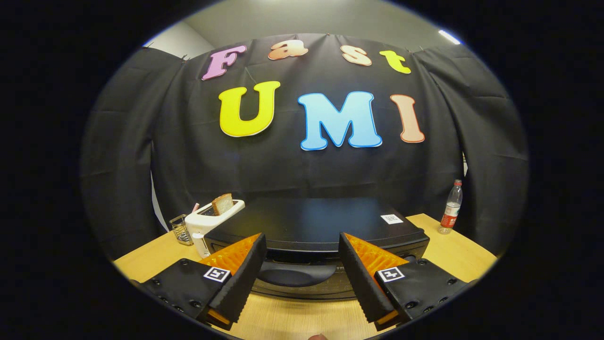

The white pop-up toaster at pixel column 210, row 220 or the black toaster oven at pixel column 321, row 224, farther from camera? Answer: white pop-up toaster
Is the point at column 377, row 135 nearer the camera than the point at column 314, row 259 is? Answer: no
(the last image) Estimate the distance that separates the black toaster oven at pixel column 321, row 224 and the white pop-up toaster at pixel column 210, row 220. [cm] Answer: 24.8
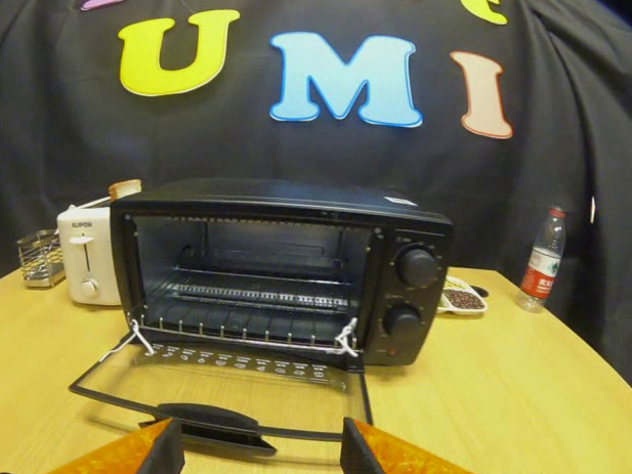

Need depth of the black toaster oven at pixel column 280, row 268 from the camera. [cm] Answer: 47.6
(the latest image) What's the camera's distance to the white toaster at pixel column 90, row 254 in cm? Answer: 37.9
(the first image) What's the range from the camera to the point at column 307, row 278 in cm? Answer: 12.0
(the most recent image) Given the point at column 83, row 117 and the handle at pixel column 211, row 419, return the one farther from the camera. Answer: point at column 83, row 117
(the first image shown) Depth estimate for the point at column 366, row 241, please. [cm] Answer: 16.3
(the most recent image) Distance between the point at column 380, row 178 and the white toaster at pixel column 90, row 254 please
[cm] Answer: 61.6
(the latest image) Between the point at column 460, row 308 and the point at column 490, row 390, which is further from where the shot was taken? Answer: point at column 460, row 308
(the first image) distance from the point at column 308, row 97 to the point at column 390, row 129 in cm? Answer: 41.2
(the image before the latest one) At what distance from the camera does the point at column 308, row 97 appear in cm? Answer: 61.1
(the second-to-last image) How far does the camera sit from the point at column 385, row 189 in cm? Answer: 62.3
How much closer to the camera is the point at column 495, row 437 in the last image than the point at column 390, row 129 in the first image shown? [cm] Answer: 38.9
